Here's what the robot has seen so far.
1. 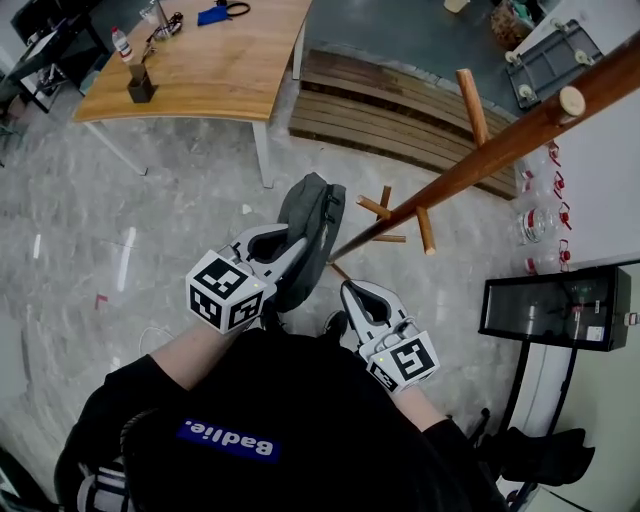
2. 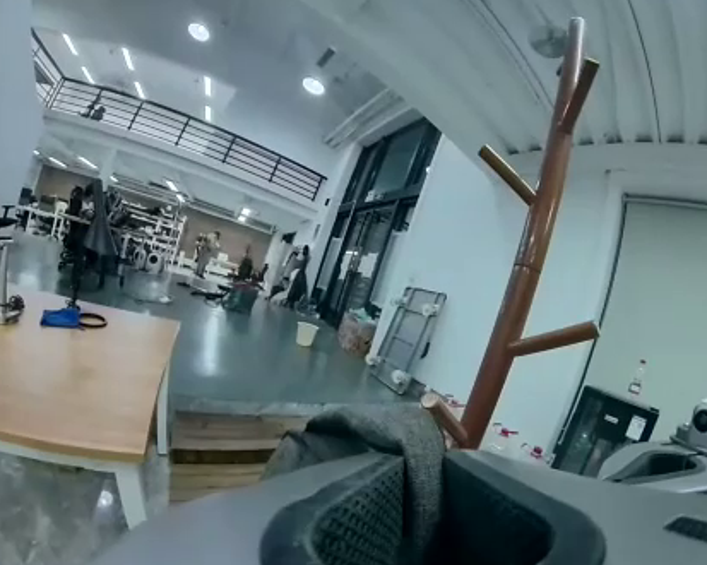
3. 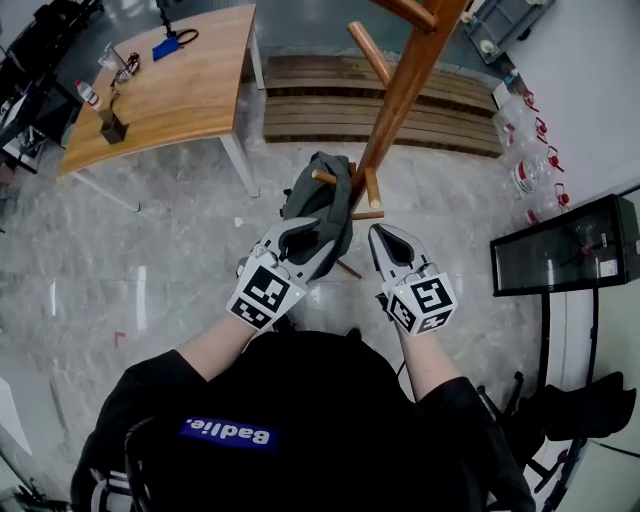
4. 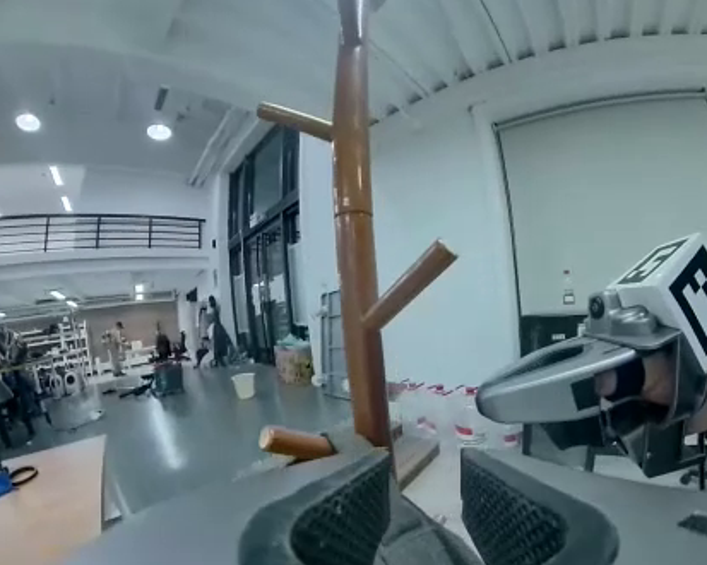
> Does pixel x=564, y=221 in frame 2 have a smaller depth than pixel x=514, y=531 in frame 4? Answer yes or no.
No
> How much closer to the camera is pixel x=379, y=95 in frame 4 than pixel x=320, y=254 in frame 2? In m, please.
3.73m
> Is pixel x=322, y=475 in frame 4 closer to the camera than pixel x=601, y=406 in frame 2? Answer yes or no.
Yes
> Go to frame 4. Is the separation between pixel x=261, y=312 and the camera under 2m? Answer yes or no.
No
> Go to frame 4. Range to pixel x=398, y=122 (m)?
2.30m
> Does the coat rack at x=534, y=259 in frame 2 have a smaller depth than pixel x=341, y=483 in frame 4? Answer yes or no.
No
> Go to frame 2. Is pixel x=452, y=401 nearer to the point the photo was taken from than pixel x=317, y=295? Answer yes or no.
Yes
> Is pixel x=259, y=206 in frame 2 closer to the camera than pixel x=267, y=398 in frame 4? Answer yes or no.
No
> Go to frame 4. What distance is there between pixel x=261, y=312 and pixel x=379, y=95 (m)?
3.60m
